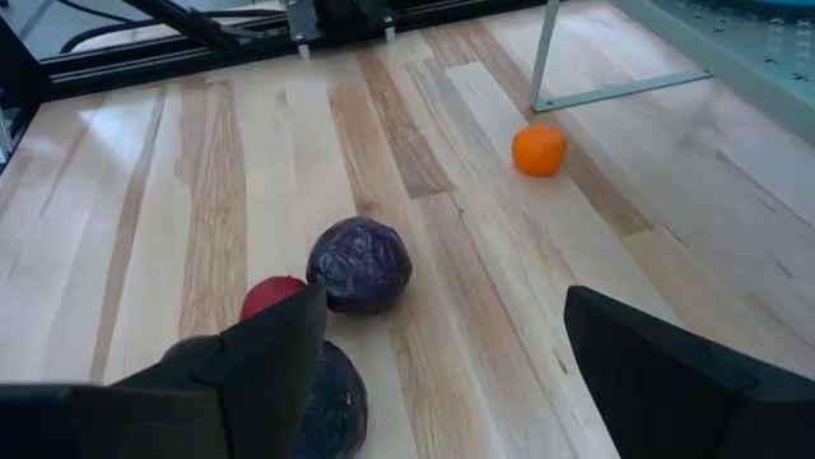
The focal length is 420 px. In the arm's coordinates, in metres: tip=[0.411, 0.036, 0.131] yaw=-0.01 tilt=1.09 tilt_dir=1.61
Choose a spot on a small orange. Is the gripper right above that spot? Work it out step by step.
Small orange: pixel (539, 142)
Where the gripper would land: (452, 448)
Error right in the picture ~ 0.081 m
Error up in the picture ~ 0.211 m
Picture right, in the arm's axes = (cos(yaw), sin(yaw)) = (cos(-0.01), sin(-0.01)) = (1.000, -0.010)
Picture up, in the arm's axes = (-sin(yaw), cos(yaw)) = (0.010, 1.000)
Move = error right * picture right + error up * picture up = 0.081 * (1.000, -0.010) + 0.211 * (0.010, 1.000) = (0.083, 0.210) m
Goal = tip + move = (0.411, 0.036) + (0.083, 0.210) = (0.494, 0.246) m
Distance to move = sqrt(0.083**2 + 0.210**2) = 0.226 m
Lined up (within 0.02 m)? 0.226 >= 0.02, so no
